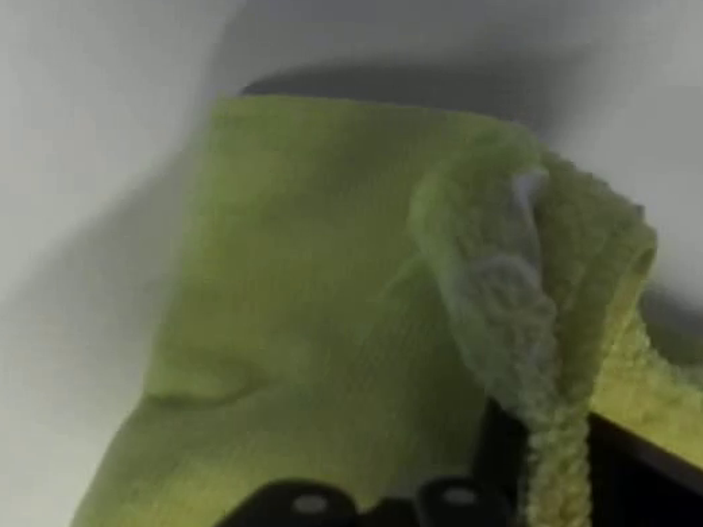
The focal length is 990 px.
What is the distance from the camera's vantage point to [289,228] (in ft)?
0.68

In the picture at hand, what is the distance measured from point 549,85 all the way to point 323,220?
6.2 cm

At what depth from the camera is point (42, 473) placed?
0.26 meters

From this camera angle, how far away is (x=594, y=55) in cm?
22.1

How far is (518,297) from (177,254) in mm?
106

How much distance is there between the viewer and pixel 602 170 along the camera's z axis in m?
0.23

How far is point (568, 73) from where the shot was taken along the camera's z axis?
0.22m

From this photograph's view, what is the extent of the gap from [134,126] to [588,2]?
10.4cm

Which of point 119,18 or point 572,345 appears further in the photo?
point 119,18

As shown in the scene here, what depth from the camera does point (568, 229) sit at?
0.536 ft

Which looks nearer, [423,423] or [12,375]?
[423,423]

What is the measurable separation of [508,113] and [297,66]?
0.05 m

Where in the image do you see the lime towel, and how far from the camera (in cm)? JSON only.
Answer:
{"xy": [309, 365], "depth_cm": 19.4}

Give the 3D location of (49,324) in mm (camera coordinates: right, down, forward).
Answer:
(-74, 15, 242)

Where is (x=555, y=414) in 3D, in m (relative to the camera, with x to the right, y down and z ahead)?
(0.030, 0.023, 0.147)

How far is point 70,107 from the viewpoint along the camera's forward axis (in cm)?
22.5

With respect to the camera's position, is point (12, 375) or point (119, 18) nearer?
point (119, 18)

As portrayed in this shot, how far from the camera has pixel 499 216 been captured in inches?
6.41
